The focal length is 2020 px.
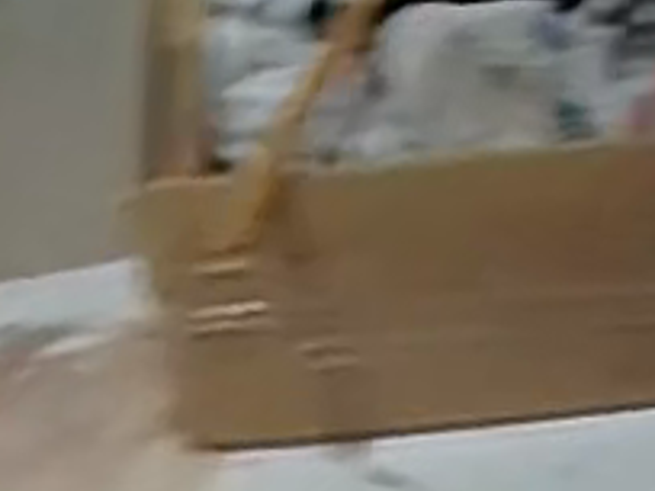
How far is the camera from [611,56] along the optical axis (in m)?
0.902

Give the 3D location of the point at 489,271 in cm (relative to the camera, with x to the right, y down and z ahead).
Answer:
(6.4, 1.0, 79.6)

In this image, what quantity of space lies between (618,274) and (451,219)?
0.238 feet

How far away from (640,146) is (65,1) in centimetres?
52.6

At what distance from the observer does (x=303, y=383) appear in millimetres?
803

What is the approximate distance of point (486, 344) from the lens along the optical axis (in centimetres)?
80.7

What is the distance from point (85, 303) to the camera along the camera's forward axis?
94.5 centimetres

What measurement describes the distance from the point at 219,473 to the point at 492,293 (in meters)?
0.129

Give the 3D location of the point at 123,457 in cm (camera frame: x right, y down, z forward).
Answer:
(-8.1, 8.5, 82.8)

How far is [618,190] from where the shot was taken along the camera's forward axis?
30.92 inches

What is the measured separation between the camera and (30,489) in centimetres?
82.6

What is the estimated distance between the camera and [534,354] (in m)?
0.810

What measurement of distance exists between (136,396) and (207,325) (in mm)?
70

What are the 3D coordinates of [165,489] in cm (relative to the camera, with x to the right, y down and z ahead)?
(-6.3, 9.6, 81.2)

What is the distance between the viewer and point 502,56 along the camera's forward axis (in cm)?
84.0

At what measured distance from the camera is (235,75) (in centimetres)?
84.9

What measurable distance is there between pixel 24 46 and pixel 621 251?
521 millimetres

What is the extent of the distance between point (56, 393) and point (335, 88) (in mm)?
174
